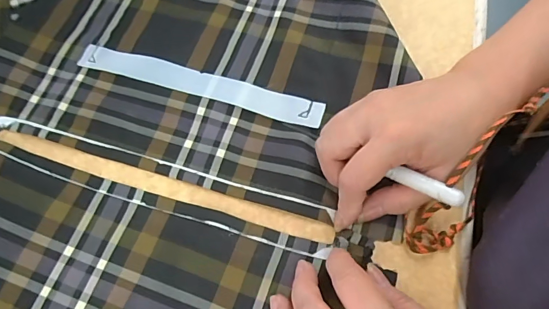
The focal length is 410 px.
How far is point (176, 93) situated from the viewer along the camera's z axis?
0.329 metres

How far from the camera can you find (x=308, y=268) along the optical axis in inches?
10.19

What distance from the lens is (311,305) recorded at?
0.733 ft

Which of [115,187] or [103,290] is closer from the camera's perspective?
[103,290]

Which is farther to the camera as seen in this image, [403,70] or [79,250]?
[403,70]

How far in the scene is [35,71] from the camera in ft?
1.129

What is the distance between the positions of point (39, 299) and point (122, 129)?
132 millimetres

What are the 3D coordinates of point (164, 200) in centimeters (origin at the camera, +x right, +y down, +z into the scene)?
(-8.0, 3.3, 29.7)

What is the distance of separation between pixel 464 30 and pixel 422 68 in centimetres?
5.4

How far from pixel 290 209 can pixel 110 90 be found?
7.12 inches

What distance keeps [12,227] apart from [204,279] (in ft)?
0.468

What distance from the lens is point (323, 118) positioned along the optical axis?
0.317m

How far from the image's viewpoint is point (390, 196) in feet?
0.883

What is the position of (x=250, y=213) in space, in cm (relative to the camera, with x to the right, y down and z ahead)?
(-1.7, 4.2, 29.1)

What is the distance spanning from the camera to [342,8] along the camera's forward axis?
0.353 m

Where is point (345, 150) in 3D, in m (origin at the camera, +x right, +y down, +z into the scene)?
(0.046, -0.003, 0.264)

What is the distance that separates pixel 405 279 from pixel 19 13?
387 millimetres

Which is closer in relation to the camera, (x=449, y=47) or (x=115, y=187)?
(x=115, y=187)

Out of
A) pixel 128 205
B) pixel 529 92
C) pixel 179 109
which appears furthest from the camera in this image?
pixel 179 109

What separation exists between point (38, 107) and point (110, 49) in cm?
7.5

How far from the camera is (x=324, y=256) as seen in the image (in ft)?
0.900

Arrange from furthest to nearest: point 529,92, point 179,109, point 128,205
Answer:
point 179,109, point 128,205, point 529,92

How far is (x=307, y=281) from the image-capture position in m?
0.247
